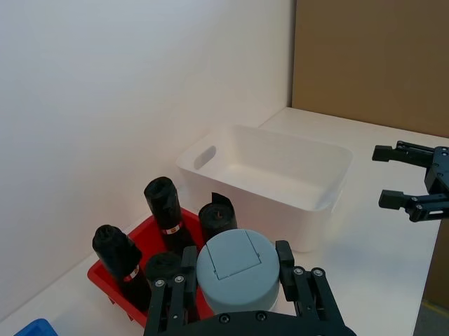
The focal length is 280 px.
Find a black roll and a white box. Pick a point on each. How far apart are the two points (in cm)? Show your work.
Black roll: pixel (217, 215), depth ≈ 34.1 cm
White box: pixel (281, 180), depth ≈ 63.4 cm
Gap across the image ≈ 14.0 cm
Depth gap = 63.4 - 34.1 = 29.3 cm
Total distance = sqrt(gap across the image^2 + depth gap^2) = sqrt(14.0^2 + 29.3^2) = 32.5 cm
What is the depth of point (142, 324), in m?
0.34
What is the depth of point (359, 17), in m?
0.72
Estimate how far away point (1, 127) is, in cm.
35.4
